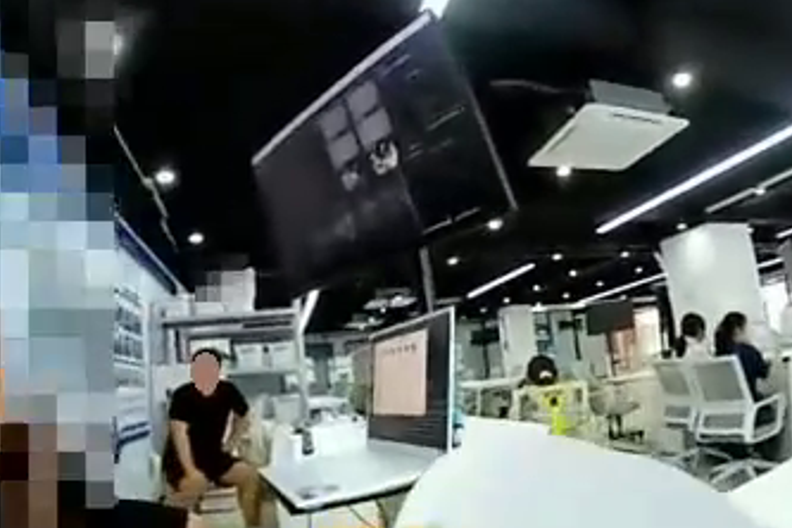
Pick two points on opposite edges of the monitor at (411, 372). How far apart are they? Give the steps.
Real span: about 22.3 cm
Edge pixels: (408, 444), (415, 318)
Span in pixels = sqrt((415 - 408)^2 + (444 - 318)^2) = 126 px
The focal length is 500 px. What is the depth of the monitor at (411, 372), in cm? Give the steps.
Depth = focal length * real span / span in pixels = 500 * 22.3 / 126 = 88.5 cm
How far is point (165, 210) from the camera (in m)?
4.146
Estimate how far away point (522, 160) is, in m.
3.666
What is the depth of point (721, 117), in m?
3.197
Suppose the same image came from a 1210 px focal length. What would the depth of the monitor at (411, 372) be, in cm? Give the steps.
Depth = focal length * real span / span in pixels = 1210 * 22.3 / 126 = 214.2 cm
